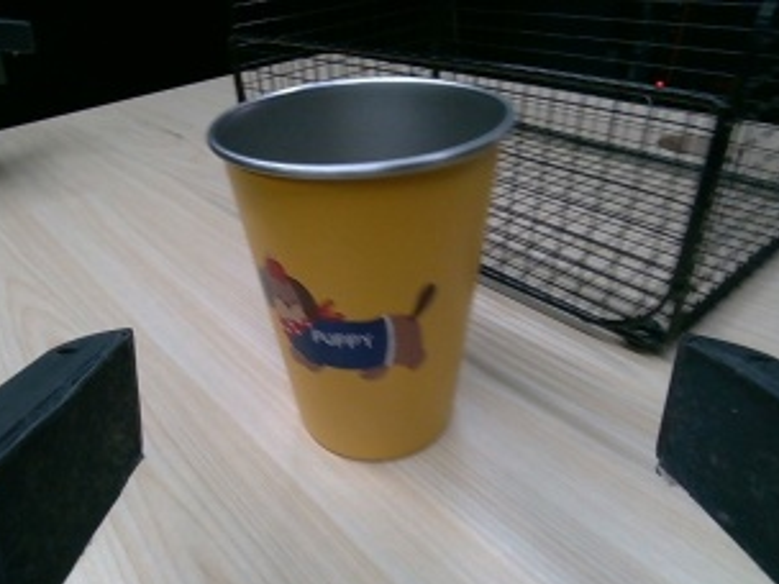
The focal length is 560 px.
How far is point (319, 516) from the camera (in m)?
0.183
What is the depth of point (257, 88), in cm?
66.8
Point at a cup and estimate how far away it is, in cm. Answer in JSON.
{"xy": [365, 257], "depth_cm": 14.2}
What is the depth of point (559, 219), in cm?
33.5
